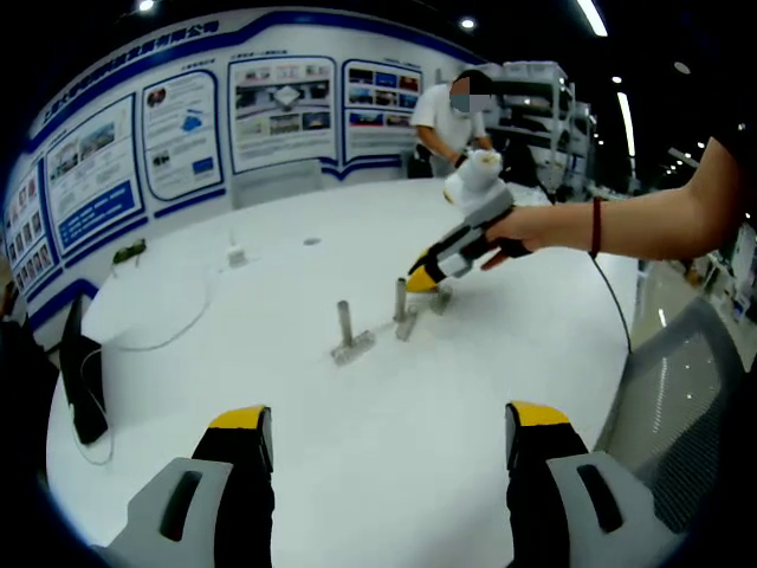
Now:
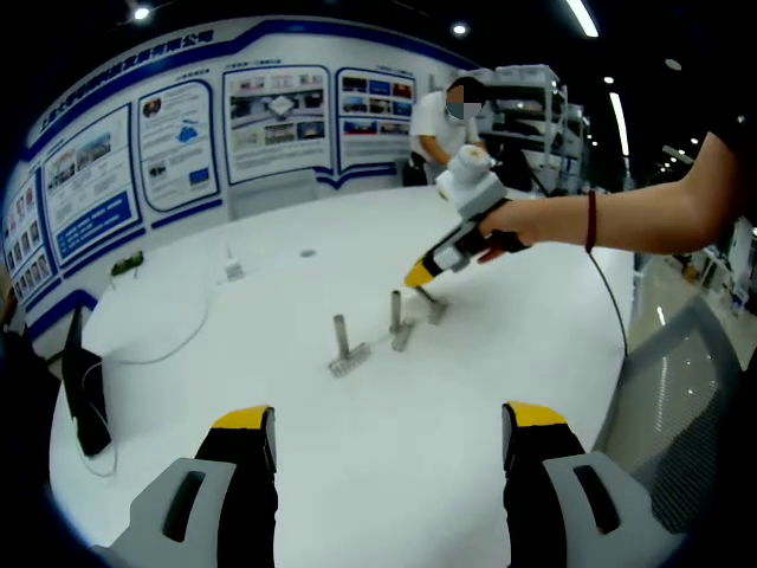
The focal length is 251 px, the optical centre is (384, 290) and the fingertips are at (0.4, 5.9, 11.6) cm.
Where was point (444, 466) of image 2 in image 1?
[445, 460]
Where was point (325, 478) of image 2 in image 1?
[325, 469]
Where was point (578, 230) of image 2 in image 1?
[583, 237]
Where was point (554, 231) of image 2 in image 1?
[559, 238]
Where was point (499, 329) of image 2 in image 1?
[503, 324]
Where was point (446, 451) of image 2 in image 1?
[448, 444]
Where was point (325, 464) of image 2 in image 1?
[325, 455]
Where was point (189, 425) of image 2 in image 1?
[189, 413]
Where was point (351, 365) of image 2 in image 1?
[354, 353]
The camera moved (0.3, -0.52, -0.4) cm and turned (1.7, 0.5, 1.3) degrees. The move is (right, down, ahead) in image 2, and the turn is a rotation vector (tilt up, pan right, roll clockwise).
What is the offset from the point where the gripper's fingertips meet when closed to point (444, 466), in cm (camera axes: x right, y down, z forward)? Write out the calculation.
In image 1: (445, 460)
Lens distortion: too large to triangulate
Depth ~ 16.9 cm
Right of the camera ~ 5.0 cm
Down from the camera ~ 14.8 cm
Offset = (right, down, depth) - fingertips = (5.0, 14.8, 16.9) - (0.4, 5.9, 11.6) = (4.6, 8.9, 5.3) cm
If I closed now, would that point be between the fingertips? no
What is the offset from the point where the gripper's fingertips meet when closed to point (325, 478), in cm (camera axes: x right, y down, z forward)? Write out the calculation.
In image 1: (325, 469)
Lens distortion: too large to triangulate
Depth ~ 16.1 cm
Right of the camera ~ -4.9 cm
Down from the camera ~ 15.6 cm
Offset = (right, down, depth) - fingertips = (-4.9, 15.6, 16.1) - (0.4, 5.9, 11.6) = (-5.3, 9.7, 4.5) cm
If I closed now, would that point be between the fingertips? no
